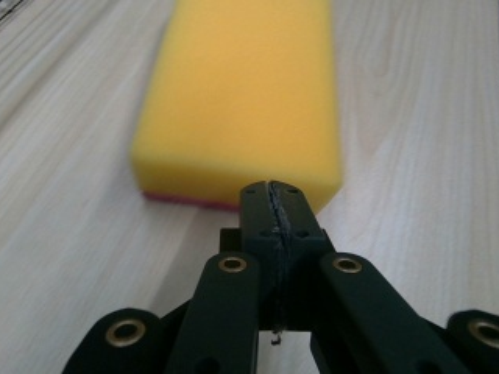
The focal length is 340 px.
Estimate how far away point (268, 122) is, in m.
0.108
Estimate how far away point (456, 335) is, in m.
0.054
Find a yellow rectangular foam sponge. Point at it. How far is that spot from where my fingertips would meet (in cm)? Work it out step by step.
Where the fingertips would meet: pixel (269, 206), depth ≈ 11.2 cm
Yellow rectangular foam sponge: pixel (237, 127), depth ≈ 10.4 cm
Forward = object depth − fingertip depth = 10.4 − 11.2 = -0.8 cm
Right of the fingertips ≈ -1.0 cm
Down from the fingertips ≈ -2.5 cm
Distance = √(forward² + right² + down²) = √((-0.8)² + (-1.0)² + (-2.5)²) = 2.8 cm
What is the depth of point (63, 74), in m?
0.156
